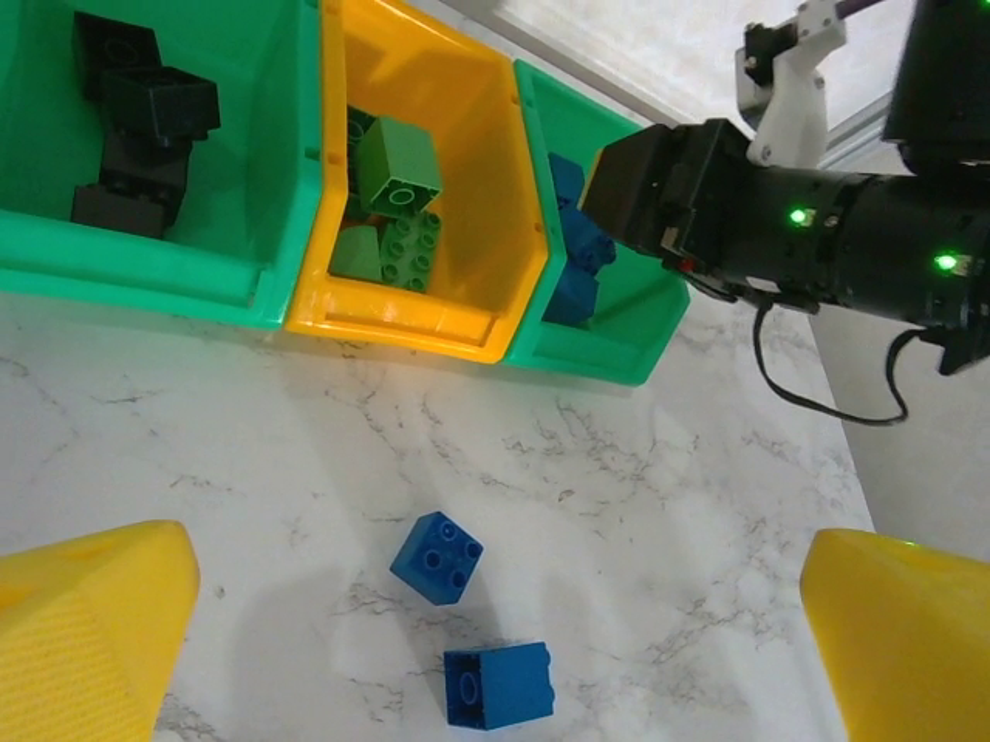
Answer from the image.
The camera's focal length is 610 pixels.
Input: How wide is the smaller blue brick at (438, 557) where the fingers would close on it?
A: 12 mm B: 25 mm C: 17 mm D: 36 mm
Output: D
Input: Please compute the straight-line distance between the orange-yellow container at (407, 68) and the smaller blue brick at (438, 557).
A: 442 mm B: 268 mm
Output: B
